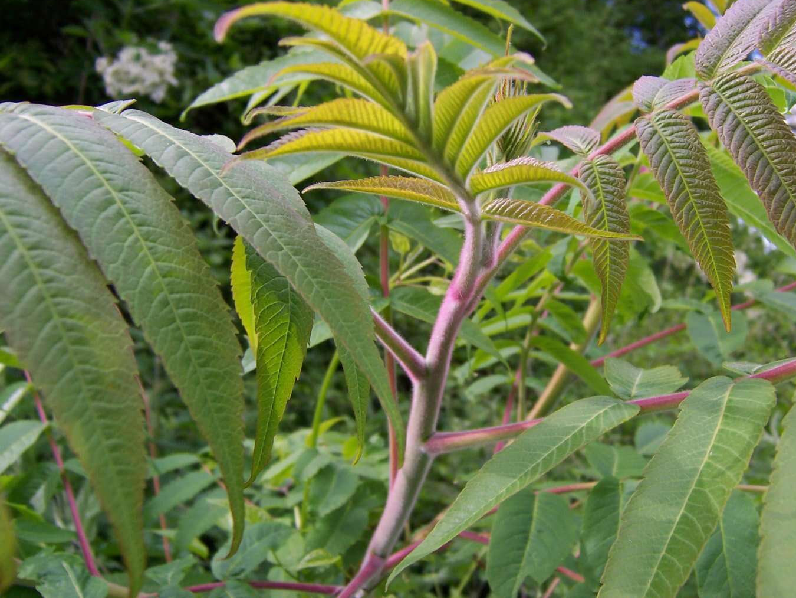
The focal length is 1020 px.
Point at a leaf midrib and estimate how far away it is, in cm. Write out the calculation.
Location: (151, 263)
Endpoints: (29, 115), (226, 427)
Size in pixels = √((226 - 29)² + (427 - 115)²) = 369 px
Physical size ≈ 7.1 cm
Depth = focal length × physical size / size in pixels = 1020 × 7.1 / 369 = 19.6 cm
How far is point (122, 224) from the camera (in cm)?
20.2
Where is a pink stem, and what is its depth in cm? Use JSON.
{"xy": [645, 407], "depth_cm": 25.9}
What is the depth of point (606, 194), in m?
0.248
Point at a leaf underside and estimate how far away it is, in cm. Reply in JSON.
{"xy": [778, 173], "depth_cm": 23.2}
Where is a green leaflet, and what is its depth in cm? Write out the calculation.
Location: (273, 235)
Endpoints: (134, 111), (403, 448)
Size in pixels = √((403 - 134)² + (448 - 111)²) = 431 px
Physical size ≈ 9.3 cm
Depth = focal length × physical size / size in pixels = 1020 × 9.3 / 431 = 22.0 cm
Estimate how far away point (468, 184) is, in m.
0.223
